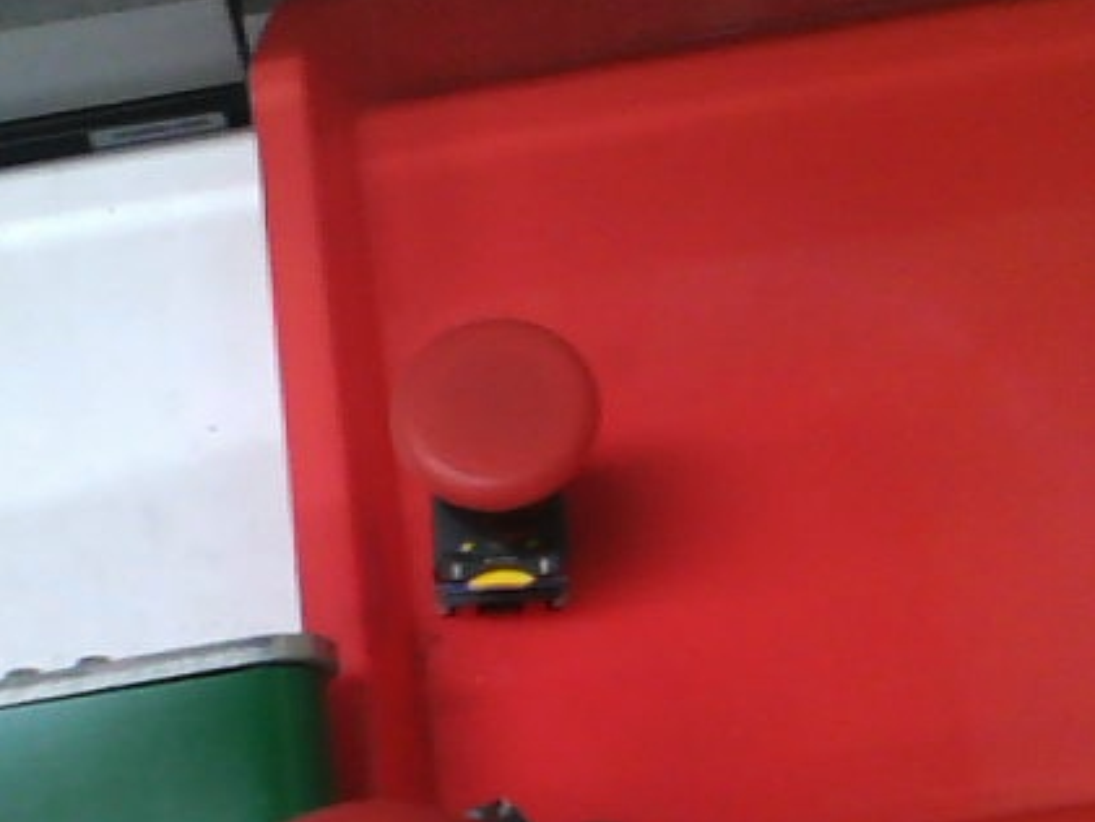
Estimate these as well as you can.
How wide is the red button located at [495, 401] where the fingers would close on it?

Approximately 3.8 cm.

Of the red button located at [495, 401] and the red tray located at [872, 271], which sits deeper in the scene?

The red tray.

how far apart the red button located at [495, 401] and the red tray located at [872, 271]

Approximately 14.1 cm.

